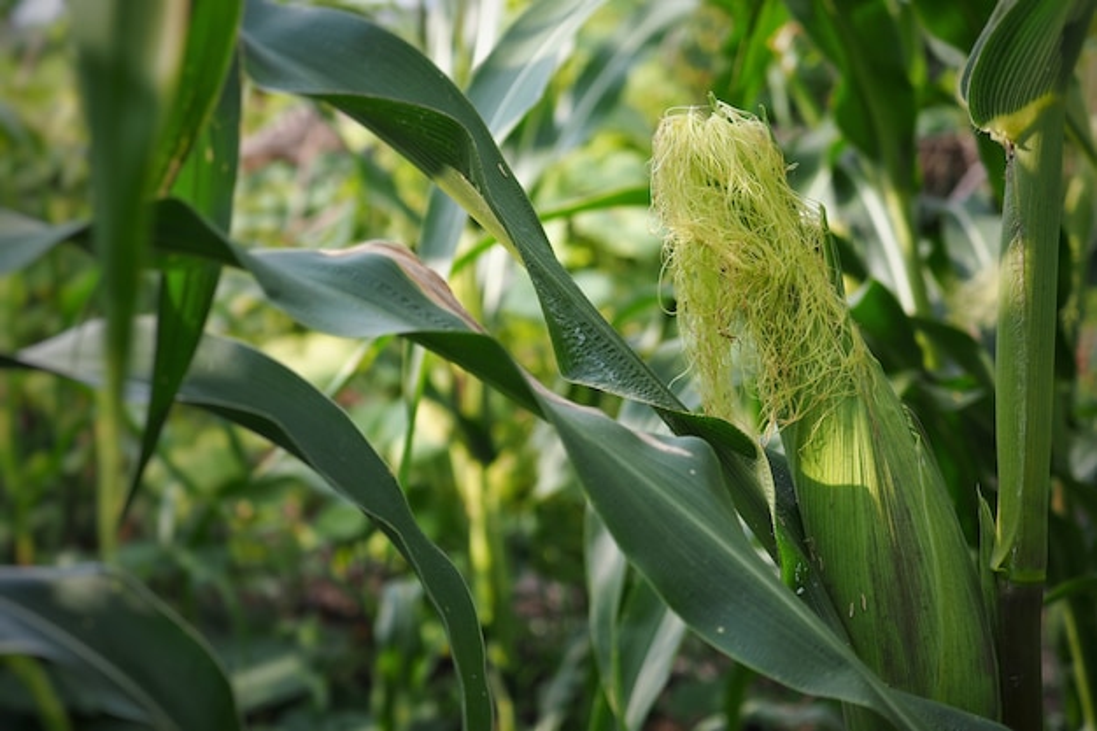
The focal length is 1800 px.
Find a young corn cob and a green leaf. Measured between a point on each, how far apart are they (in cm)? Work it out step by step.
Young corn cob: at (820, 405), depth ~ 62.7 cm
Green leaf: at (218, 205), depth ~ 63.3 cm
Difference in the image plane ~ 22.3 cm
Depth difference = 63.3 - 62.7 = 0.6 cm
Distance = sqrt(difference in the image plane**2 + depth difference**2) = sqrt(22.3**2 + 0.6**2) = 22.3 cm
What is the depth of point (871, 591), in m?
0.609
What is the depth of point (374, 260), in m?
0.653
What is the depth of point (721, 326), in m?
0.651
